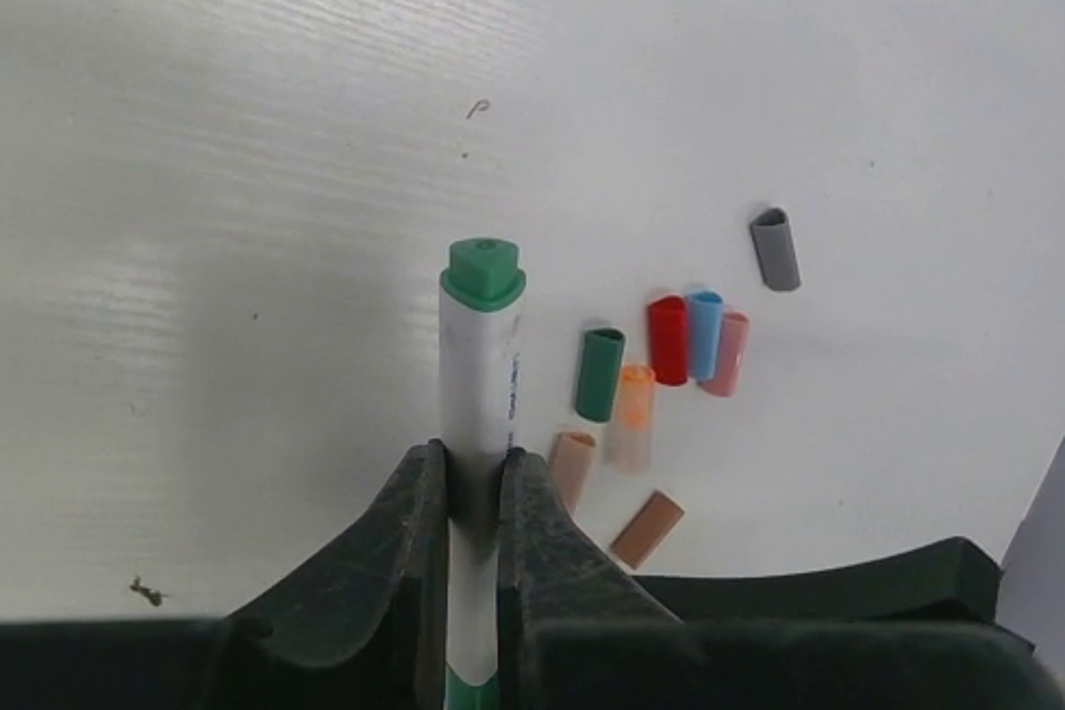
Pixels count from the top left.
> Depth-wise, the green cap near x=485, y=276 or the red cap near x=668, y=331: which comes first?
the green cap
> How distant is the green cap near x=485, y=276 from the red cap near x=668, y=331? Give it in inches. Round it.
7in
